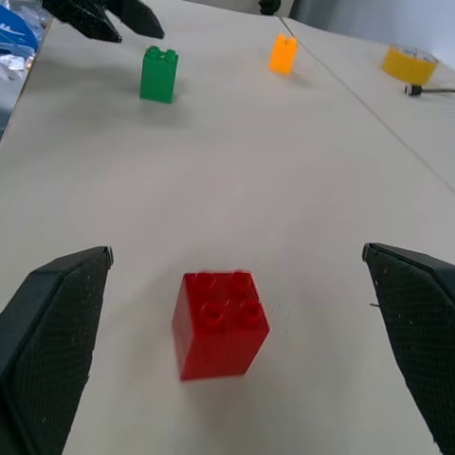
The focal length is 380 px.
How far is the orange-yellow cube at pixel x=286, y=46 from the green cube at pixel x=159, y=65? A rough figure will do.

about 223 millimetres

